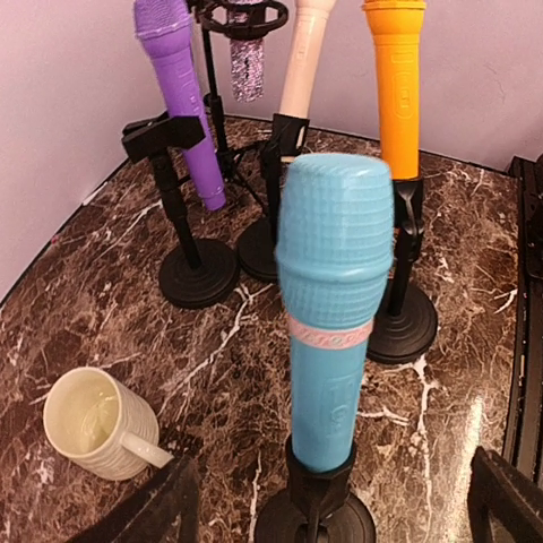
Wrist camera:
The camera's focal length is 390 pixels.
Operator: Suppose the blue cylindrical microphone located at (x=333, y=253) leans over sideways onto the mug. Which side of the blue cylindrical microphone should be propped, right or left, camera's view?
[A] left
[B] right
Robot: A
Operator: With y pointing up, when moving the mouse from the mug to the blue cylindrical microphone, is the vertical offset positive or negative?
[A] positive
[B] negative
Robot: A
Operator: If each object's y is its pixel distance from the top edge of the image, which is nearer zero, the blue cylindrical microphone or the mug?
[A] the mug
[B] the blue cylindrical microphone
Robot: B
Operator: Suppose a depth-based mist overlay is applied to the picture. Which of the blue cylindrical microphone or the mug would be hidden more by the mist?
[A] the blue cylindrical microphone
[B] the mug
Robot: B
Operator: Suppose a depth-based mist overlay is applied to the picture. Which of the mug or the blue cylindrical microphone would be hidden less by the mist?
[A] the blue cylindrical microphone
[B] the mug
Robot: A
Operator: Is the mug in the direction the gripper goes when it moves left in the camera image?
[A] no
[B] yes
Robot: B
